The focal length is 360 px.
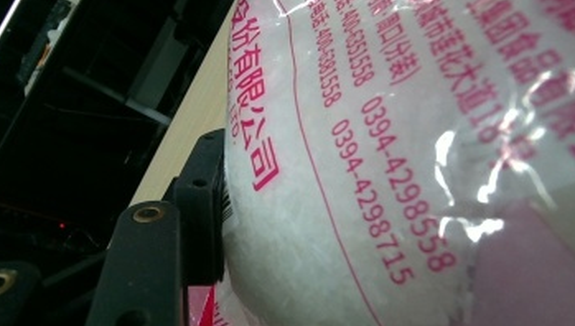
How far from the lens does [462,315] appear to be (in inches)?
2.18

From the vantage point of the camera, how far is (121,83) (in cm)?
152.6

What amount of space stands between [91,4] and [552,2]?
1.28m

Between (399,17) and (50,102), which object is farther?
(50,102)

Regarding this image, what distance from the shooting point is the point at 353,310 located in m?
0.06

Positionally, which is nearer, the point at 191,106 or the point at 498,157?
the point at 498,157

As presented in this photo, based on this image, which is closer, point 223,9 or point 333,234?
point 333,234

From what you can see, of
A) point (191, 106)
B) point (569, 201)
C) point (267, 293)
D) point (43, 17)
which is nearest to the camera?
point (569, 201)

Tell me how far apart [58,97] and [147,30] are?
1.560 ft

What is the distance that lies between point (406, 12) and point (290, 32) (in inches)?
0.88

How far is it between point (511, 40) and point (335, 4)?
3.2cm

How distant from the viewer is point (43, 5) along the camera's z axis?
1420mm

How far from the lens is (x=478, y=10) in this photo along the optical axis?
59mm

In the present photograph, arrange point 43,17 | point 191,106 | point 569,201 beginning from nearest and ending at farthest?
point 569,201
point 191,106
point 43,17

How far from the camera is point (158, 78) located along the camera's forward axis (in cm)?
158.0

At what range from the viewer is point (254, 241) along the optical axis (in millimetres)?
72

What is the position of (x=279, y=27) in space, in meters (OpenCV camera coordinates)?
(-0.002, -0.029, 0.075)

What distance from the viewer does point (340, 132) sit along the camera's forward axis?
0.06 metres

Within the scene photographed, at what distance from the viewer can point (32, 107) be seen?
97.7cm

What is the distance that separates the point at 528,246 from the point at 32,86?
3.999 feet

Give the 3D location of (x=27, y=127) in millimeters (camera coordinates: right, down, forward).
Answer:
(-736, -100, 976)

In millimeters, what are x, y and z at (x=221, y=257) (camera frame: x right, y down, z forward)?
(-15, 22, 82)

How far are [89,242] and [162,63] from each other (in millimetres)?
941
